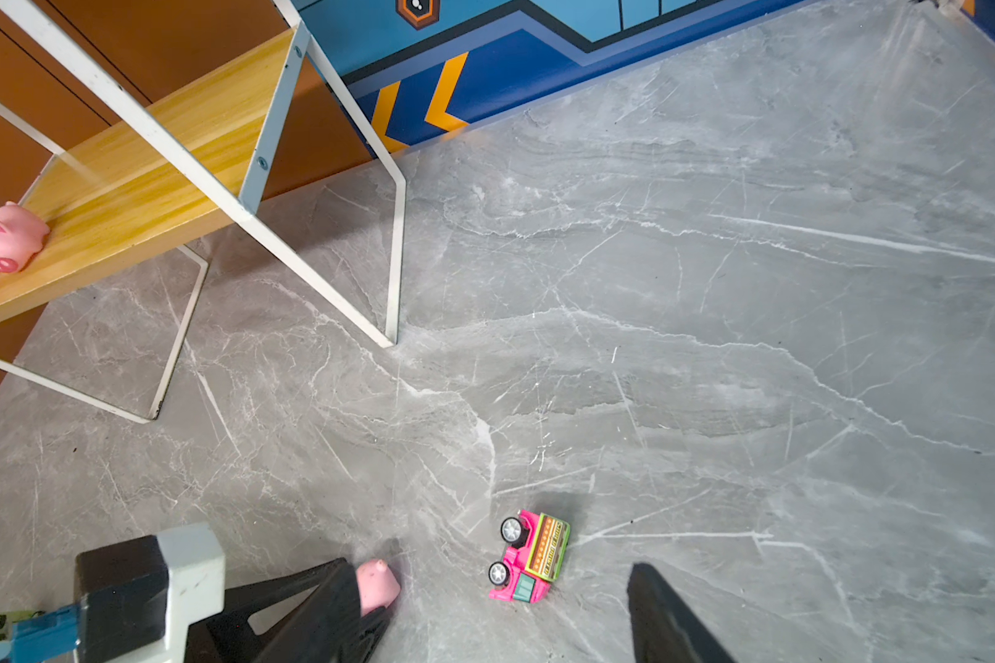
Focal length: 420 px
Teleop here — fingers closer to the pink pig near (7,242) or the pink toy car near (521,576)?

the pink toy car

